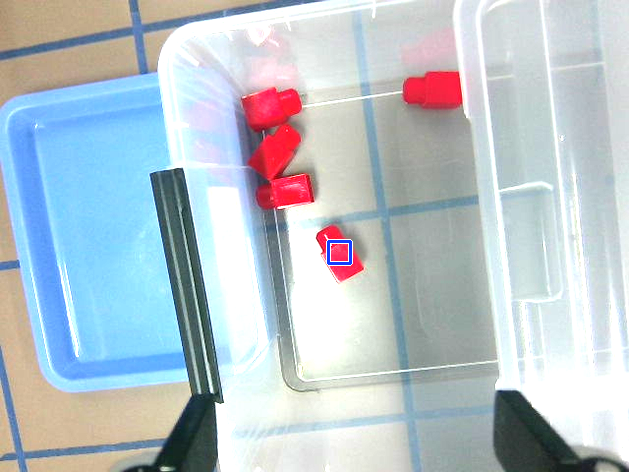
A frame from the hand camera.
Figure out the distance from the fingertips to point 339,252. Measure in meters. 0.312 m.
